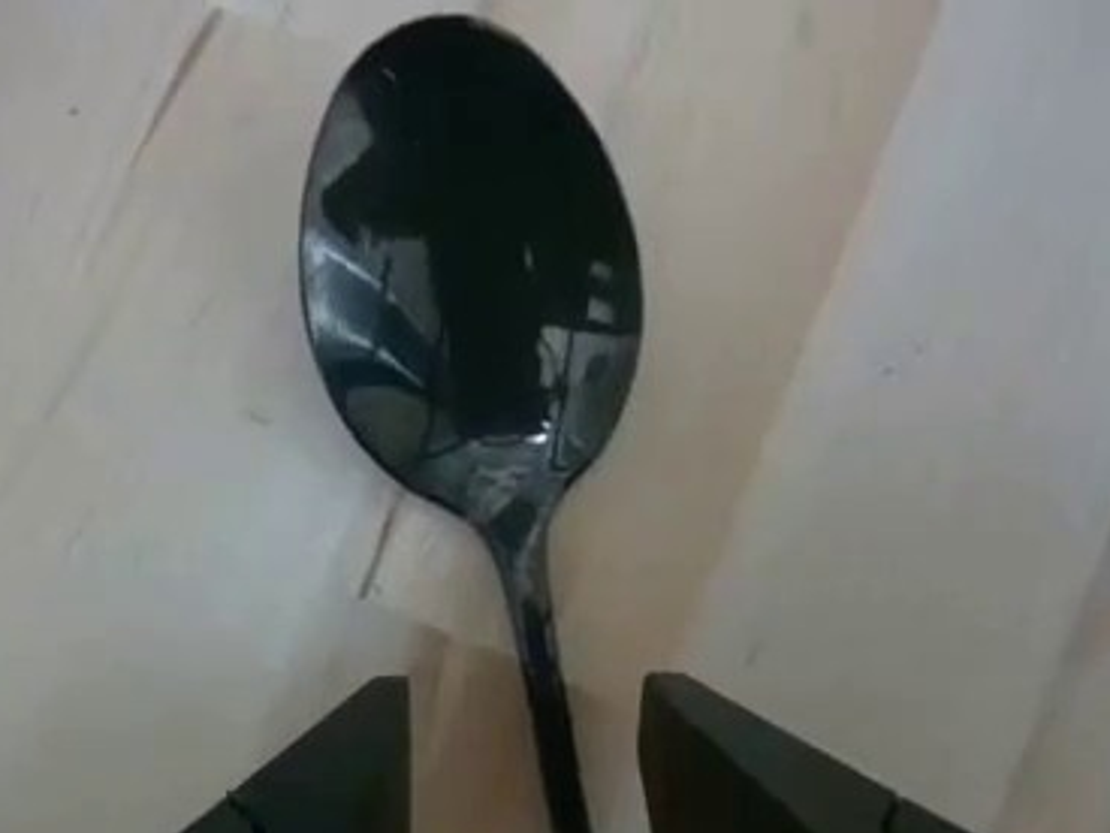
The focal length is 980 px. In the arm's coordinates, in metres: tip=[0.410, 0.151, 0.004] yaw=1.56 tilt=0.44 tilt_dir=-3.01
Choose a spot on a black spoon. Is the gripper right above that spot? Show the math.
Black spoon: pixel (475, 297)
Spot straight below the gripper: (538, 716)
Error right in the picture ≈ -0.007 m
Error up in the picture ≈ 0.047 m
Picture right, in the arm's axes = (cos(yaw), sin(yaw)) = (cos(1.56), sin(1.56)) = (0.011, 1.000)
Picture up, in the arm's axes = (-sin(yaw), cos(yaw)) = (-1.000, 0.011)
Move = error right × picture right + error up × picture up = -0.007 × (0.011, 1.000) + 0.047 × (-1.000, 0.011) = (-0.047, -0.006) m
Goal = tip + move = (0.410, 0.151) + (-0.047, -0.006) = (0.363, 0.145) m
Distance to move = √((-0.047)² + (-0.006)²) = 0.047 m
Lined up (within 0.02 m)? 0.047 ≥ 0.02, so no
